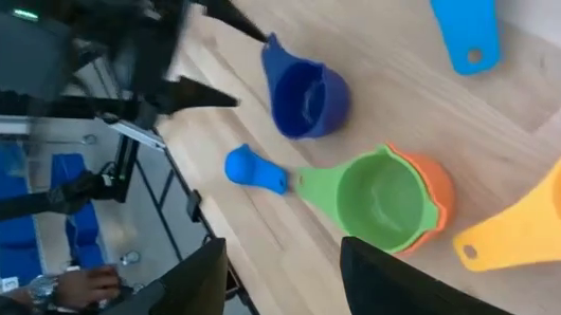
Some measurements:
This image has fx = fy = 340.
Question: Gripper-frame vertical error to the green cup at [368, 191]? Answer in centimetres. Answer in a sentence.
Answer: In the gripper frame, the vertical correction needed to align with the green cup at [368, 191] is 5.1 centimeters down.

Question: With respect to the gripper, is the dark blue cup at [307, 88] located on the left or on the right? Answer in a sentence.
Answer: To bring the tool in line with the dark blue cup at [307, 88], nudge it right.

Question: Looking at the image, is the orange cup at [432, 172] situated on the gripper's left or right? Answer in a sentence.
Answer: Measured against the claw, the orange cup at [432, 172] lies right.

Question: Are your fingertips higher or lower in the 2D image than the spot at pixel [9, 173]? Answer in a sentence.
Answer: In the 2D image, the fingertips appear lower than the spot at pixel [9, 173].

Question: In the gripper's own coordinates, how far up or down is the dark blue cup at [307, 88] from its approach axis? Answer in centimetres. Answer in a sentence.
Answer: In the gripper's own frame, the vertical correction needed to align with the dark blue cup at [307, 88] is 3.2 centimeters up.

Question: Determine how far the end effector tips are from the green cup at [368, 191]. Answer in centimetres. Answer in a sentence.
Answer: Right now, the green cup at [368, 191] is 21.9 centimeters from the gripper tips.

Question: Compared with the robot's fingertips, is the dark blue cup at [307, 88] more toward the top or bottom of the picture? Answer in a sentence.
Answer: The dark blue cup at [307, 88] is nearer the top of the picture than the robot's fingertips.

